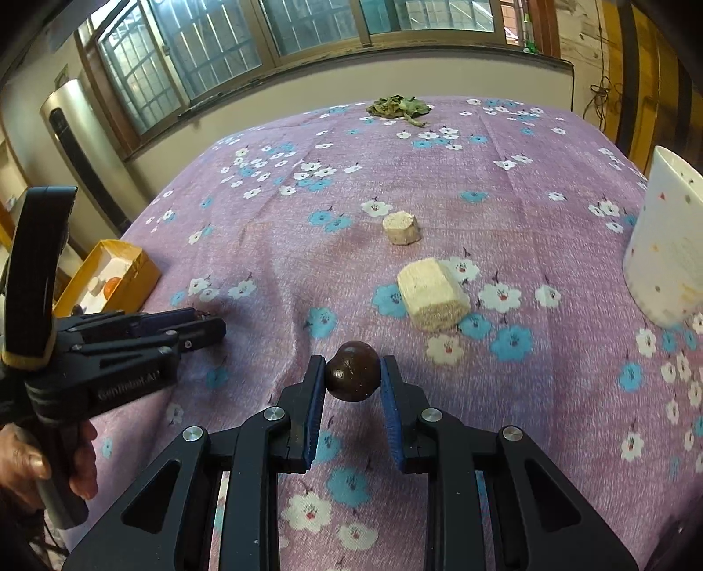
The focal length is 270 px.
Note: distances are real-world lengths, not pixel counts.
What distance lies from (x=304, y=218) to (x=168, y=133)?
1688mm

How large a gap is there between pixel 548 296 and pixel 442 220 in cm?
10.1

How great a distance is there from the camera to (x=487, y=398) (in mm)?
117

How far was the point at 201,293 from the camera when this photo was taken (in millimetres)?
206

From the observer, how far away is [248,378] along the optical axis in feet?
0.510

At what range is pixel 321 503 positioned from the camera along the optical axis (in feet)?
0.338

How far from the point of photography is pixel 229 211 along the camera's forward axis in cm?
29.6

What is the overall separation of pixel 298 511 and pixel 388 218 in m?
0.195

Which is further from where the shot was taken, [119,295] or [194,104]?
[194,104]

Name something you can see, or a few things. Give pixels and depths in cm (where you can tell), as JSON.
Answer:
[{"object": "pale cube", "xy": [433, 292], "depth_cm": 13.2}, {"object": "round dark brown fruit", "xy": [353, 365], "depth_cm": 11.3}, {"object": "white dotted cup", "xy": [668, 246]}, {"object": "box", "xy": [141, 268], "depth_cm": 23.1}]

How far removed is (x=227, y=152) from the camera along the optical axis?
1.445ft

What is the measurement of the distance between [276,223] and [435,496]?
0.813 feet

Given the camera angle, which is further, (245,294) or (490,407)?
(245,294)

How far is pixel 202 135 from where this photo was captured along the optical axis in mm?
1183

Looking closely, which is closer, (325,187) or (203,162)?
(325,187)

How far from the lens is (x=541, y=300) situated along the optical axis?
0.137 m

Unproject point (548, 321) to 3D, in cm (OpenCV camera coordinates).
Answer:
(11.8, 1.7, 12.8)

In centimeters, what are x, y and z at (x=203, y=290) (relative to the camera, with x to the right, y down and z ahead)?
(-12.5, -0.3, 20.7)
